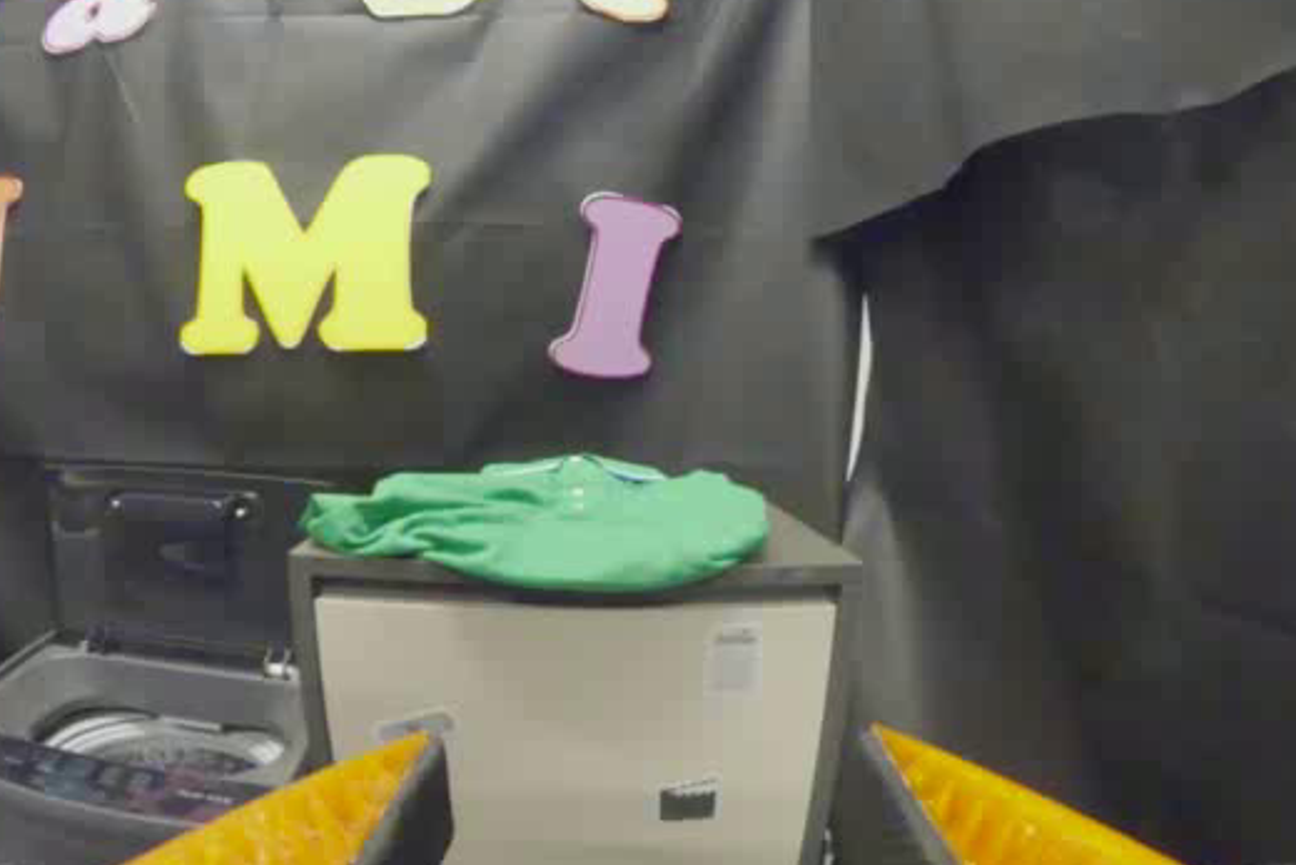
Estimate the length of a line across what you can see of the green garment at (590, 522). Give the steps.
Physical size ≈ 31.3 cm
Edges: (305, 522), (766, 522)
Size in pixels = 766 − 305 = 461 px
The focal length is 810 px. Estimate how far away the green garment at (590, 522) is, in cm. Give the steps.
Distance = focal length × physical size / size in pixels = 810 × 31.3 / 461 = 55.0 cm
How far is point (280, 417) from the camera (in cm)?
104.2
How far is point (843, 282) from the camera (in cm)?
114.6
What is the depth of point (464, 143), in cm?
105.8
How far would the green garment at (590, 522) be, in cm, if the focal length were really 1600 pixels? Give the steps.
Distance = focal length × physical size / size in pixels = 1600 × 31.3 / 461 = 108.6 cm
